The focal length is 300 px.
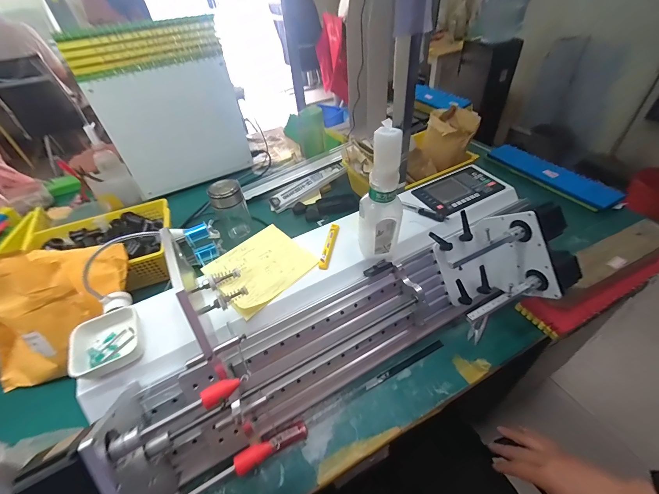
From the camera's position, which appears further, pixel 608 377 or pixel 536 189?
pixel 608 377

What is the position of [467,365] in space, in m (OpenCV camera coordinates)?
(0.229, 0.196, 0.501)

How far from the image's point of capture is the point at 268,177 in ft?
3.172

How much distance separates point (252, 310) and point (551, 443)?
1378mm

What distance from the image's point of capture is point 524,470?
1.448 feet

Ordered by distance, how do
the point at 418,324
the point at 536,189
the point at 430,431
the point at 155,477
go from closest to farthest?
the point at 155,477 < the point at 418,324 < the point at 430,431 < the point at 536,189

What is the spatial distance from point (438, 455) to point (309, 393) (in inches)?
15.58

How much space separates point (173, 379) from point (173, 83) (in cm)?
73.0

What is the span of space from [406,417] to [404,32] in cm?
58.1

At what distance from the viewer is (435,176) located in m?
0.811

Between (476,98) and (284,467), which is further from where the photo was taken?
(476,98)

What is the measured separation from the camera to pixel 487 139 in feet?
7.487

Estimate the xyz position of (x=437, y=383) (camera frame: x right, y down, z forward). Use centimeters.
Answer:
(17.4, 22.0, 48.5)

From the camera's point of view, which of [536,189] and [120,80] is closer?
[120,80]

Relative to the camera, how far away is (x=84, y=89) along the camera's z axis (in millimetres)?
703

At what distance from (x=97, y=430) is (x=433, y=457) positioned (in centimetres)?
63.0

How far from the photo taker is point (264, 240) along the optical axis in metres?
0.537

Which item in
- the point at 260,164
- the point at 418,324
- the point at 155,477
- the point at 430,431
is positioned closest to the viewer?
the point at 155,477

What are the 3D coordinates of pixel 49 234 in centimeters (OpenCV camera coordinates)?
(-67.8, -3.1, 73.0)

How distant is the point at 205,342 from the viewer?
33.2cm

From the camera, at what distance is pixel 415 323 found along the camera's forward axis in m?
0.508

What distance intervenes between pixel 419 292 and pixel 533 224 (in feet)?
0.639

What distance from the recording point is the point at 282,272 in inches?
19.38
